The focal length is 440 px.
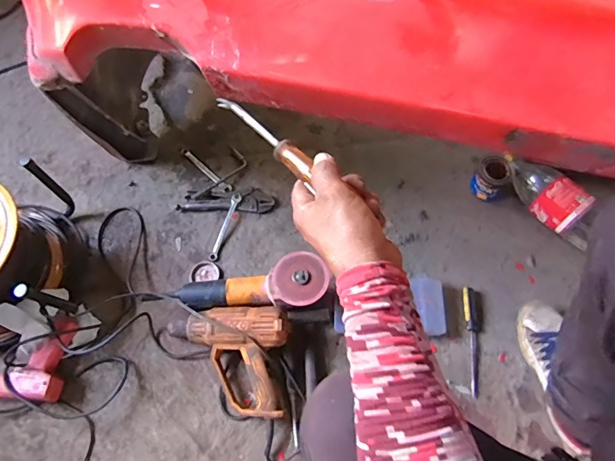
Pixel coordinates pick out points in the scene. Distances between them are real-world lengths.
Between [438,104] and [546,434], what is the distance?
664mm

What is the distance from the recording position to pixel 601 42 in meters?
0.382

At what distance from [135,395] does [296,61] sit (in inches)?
26.92

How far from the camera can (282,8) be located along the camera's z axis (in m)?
0.443

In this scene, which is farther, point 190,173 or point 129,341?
point 190,173

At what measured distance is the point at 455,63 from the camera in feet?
1.386

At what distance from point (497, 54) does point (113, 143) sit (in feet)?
2.785

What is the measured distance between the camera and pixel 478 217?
3.160 ft

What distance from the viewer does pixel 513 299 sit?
0.890 meters

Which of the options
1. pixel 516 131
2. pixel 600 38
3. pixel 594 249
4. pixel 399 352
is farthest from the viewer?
pixel 594 249

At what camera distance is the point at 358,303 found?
12.83 inches

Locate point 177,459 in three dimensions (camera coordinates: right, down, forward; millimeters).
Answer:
(-231, 408, 789)

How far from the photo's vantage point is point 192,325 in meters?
0.833

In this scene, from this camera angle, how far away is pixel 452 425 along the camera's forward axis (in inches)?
11.91

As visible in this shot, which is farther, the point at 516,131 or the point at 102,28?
the point at 102,28

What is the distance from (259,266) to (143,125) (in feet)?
1.506

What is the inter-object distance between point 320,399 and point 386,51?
335 mm

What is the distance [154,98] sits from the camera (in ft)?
3.904

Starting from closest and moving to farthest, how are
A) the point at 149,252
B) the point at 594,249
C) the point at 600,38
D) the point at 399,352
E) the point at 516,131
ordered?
the point at 399,352 → the point at 600,38 → the point at 516,131 → the point at 594,249 → the point at 149,252

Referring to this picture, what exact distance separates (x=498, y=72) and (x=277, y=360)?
0.610 m

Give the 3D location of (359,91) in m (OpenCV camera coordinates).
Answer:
(0.054, -0.144, 0.459)

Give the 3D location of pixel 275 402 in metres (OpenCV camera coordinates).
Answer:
(-0.056, 0.306, 0.788)

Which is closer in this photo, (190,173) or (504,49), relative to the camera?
(504,49)
